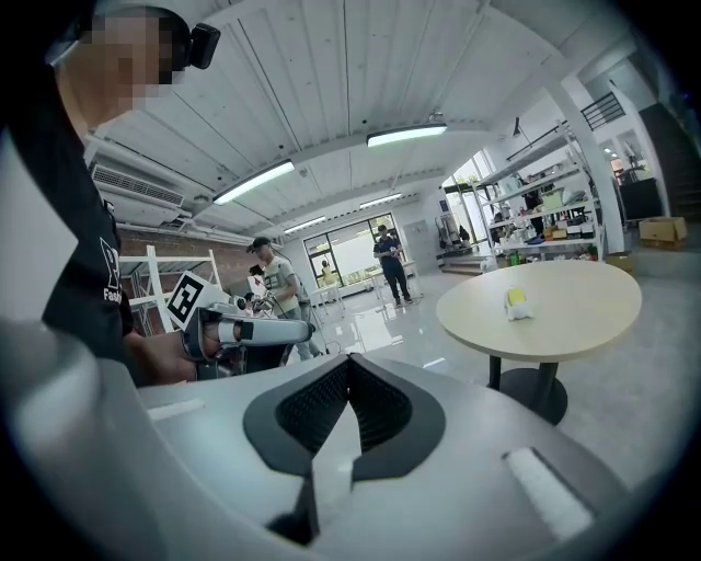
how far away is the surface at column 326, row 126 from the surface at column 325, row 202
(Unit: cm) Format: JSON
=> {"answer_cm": 218}
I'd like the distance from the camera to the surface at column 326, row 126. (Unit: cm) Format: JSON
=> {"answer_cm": 168}
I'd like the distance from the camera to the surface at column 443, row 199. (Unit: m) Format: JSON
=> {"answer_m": 4.67}
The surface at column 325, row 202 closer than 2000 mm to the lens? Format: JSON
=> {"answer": false}
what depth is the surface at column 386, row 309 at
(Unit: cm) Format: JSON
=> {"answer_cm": 341}
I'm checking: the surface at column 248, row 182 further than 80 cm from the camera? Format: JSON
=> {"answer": true}
